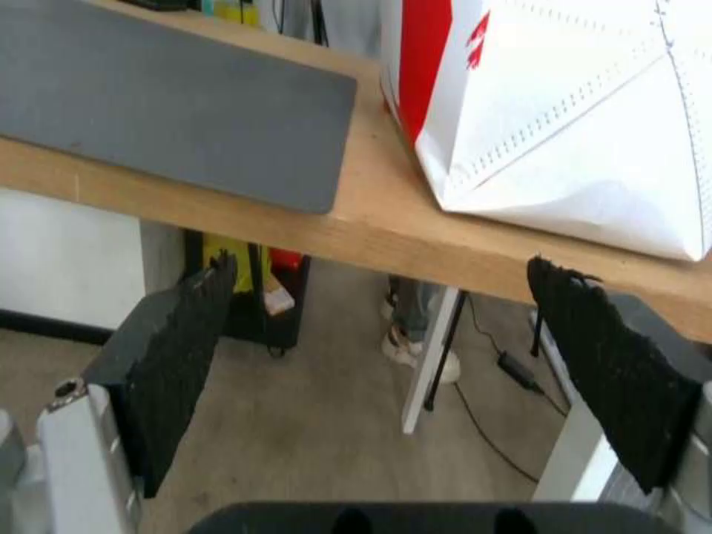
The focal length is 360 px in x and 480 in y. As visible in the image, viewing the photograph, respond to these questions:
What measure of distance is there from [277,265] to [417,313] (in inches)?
21.96

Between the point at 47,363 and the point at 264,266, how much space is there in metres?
0.626

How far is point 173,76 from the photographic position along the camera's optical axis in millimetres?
332

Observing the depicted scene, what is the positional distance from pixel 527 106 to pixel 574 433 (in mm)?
323

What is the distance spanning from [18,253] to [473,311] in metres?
1.602

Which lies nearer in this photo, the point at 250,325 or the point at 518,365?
the point at 250,325

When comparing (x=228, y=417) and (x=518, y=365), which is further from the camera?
(x=518, y=365)

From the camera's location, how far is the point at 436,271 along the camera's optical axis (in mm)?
211

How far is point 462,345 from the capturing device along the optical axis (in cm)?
143.1

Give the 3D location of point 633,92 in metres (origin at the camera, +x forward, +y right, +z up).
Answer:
(0.203, 0.159, 0.075)

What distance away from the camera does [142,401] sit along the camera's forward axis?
0.245 ft

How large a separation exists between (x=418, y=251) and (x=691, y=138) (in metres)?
0.171

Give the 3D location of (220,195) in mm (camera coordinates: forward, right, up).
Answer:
(198, -75, 30)

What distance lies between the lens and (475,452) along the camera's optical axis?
1.103m

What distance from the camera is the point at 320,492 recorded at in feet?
3.000

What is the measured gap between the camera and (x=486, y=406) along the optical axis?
1238 mm

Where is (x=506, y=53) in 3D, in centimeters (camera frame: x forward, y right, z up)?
(20.3, 8.6, 9.1)

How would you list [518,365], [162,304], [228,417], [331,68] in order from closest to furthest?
[162,304] → [331,68] → [228,417] → [518,365]

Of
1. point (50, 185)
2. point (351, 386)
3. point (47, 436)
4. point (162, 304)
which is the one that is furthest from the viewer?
point (351, 386)

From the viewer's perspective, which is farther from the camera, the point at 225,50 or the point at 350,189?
the point at 225,50

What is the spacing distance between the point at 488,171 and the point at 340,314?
1194mm

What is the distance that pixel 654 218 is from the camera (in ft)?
0.750

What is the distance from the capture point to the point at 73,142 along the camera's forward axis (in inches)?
7.81
